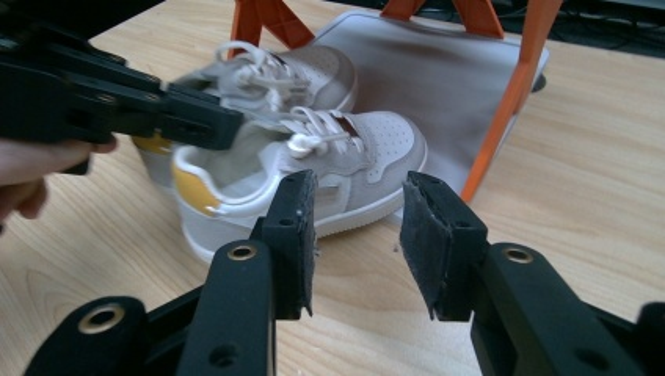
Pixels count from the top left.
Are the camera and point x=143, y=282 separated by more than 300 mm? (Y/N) N
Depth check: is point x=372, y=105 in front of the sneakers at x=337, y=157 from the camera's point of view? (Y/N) N
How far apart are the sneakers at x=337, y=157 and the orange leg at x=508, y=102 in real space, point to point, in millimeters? 110 mm
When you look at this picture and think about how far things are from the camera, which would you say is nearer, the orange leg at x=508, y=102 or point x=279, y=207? point x=279, y=207
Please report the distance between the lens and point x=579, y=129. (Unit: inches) 10.8 in
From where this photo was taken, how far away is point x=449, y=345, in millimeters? 182 mm
